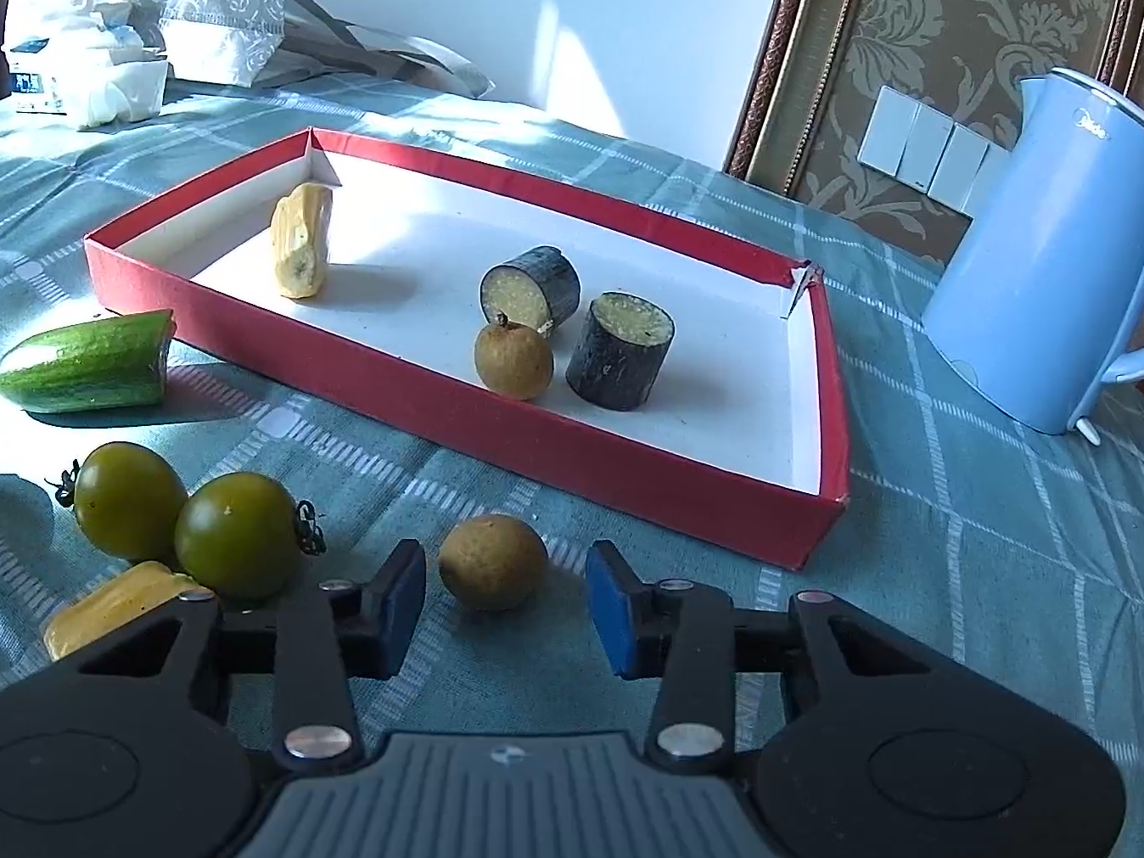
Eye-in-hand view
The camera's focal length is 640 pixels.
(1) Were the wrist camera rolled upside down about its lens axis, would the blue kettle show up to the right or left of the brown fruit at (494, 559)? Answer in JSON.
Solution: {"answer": "left"}
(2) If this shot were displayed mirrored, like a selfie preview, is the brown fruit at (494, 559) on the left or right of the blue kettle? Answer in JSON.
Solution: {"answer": "right"}
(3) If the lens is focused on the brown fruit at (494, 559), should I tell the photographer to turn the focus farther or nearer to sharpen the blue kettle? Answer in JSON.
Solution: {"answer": "farther"}
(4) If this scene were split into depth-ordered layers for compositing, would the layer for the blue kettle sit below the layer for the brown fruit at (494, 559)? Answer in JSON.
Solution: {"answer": "yes"}
